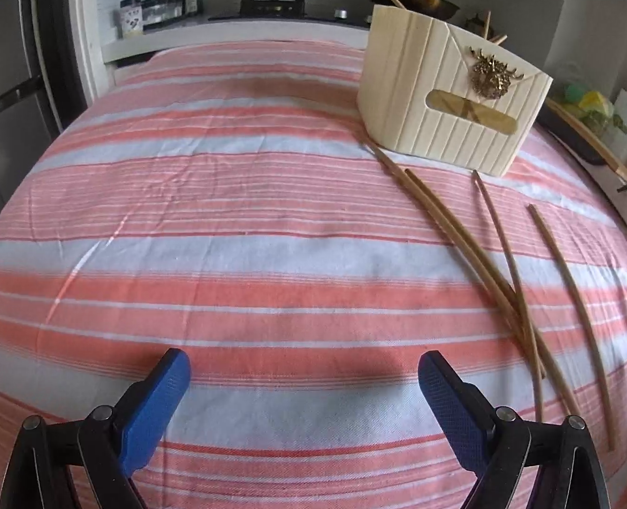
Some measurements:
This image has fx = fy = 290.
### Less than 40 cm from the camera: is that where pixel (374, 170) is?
yes

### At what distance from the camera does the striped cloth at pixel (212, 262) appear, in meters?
0.141 m

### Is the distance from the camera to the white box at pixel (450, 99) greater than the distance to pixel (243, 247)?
yes

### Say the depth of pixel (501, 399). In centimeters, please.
11.1 cm

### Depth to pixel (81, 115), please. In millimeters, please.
252 mm

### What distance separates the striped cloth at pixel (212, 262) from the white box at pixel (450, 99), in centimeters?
21.4 cm

